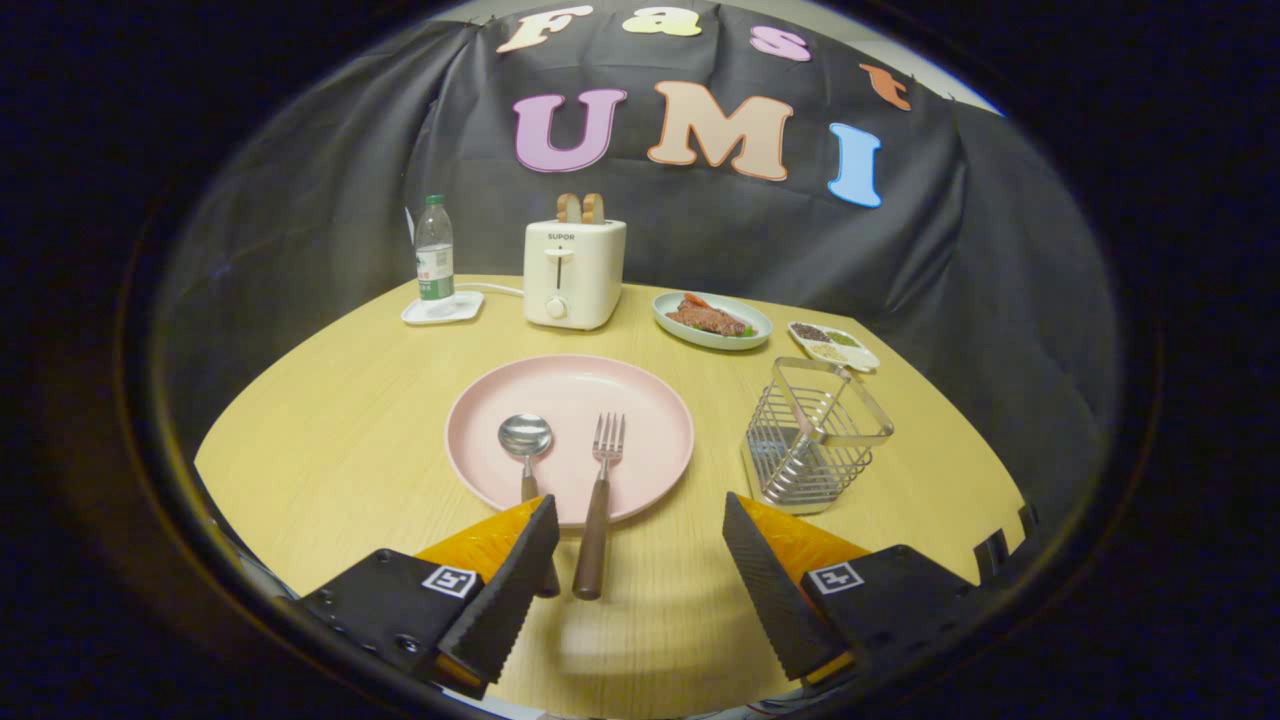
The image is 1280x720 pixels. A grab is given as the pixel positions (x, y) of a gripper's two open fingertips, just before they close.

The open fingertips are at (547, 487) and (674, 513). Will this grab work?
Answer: No

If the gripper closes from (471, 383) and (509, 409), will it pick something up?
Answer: Yes

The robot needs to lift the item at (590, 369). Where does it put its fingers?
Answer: [[439, 441], [487, 440]]

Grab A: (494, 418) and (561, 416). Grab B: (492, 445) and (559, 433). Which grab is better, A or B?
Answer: B

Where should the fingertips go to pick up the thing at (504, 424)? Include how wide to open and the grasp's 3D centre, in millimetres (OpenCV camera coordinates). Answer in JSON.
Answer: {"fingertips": [[492, 459], [563, 423]], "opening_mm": 71, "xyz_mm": [-94, 61, 243]}

